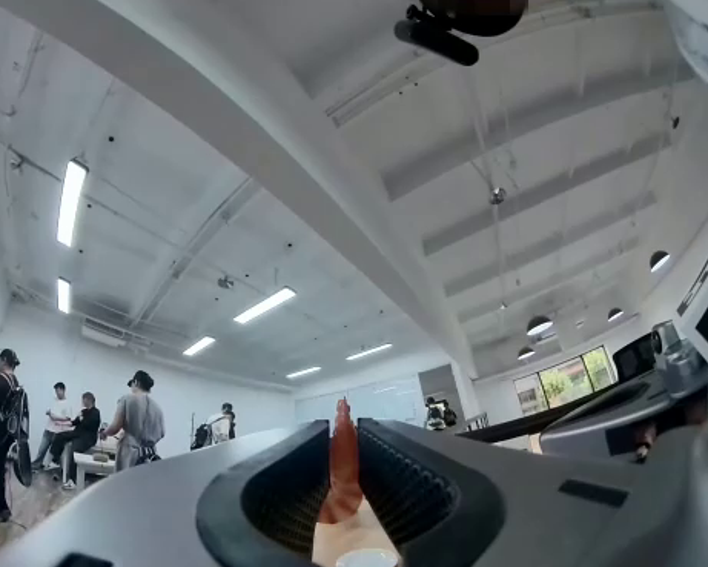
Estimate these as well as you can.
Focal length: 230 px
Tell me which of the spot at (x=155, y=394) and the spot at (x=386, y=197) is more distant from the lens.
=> spot at (x=155, y=394)
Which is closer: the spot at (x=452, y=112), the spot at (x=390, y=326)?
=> spot at (x=452, y=112)
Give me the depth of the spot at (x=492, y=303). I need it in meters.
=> 5.87
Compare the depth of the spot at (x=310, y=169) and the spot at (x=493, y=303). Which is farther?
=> spot at (x=493, y=303)
